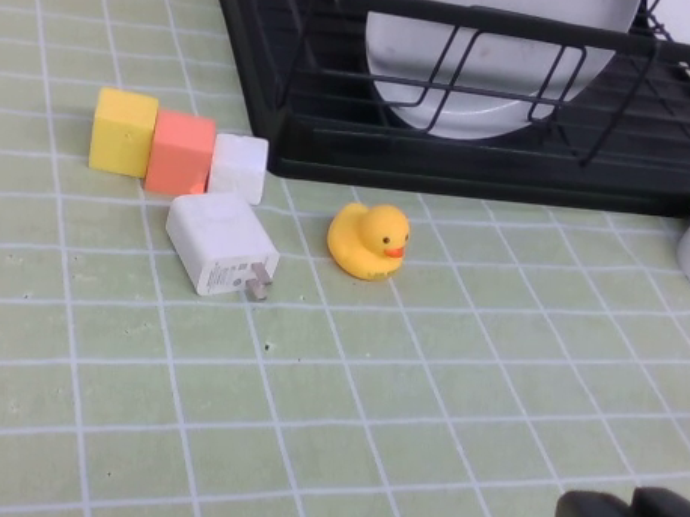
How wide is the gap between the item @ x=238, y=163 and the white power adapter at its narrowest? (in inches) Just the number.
1.1
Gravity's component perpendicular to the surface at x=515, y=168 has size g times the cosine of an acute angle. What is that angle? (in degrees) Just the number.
22
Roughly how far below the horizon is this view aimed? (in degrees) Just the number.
39
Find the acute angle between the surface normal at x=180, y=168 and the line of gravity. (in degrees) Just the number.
86
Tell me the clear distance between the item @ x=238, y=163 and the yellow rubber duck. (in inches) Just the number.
1.8
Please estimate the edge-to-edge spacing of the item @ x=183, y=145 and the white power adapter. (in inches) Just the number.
1.0
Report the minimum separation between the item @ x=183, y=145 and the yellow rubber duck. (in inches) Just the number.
3.0
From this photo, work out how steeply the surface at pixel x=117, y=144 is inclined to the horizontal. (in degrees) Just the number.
87
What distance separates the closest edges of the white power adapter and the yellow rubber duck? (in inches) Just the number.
1.9
